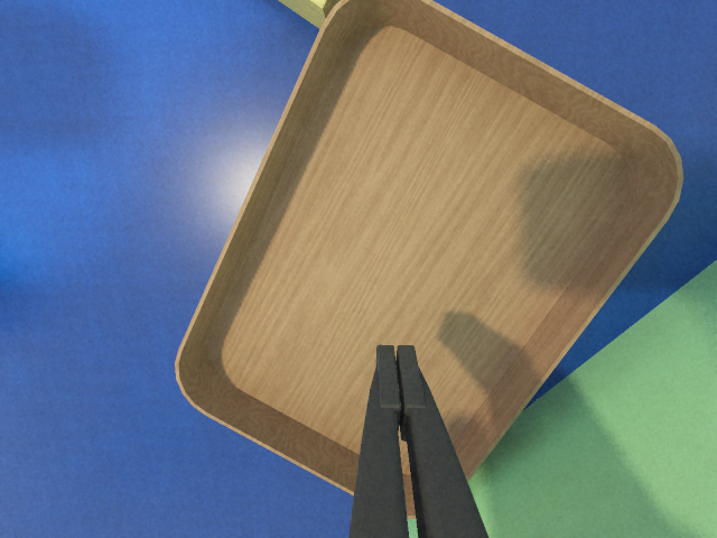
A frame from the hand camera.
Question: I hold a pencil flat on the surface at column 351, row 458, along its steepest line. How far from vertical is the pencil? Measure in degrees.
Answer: 0

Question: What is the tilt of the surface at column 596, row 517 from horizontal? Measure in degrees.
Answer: 90

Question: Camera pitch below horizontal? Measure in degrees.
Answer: 78

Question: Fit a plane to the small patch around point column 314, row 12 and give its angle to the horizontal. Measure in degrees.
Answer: 90

